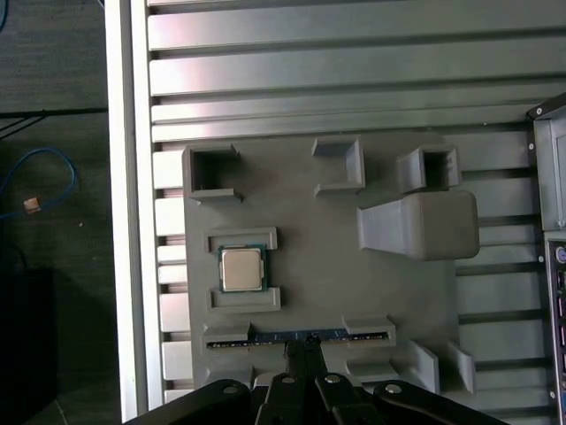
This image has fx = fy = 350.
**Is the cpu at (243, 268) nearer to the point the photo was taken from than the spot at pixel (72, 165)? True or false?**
true

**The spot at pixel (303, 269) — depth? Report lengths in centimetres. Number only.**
28

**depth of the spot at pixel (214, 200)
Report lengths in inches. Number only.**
11

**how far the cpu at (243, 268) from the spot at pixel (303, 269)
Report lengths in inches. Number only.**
2

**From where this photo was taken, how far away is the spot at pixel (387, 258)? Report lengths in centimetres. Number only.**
29

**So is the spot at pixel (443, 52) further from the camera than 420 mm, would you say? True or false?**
false

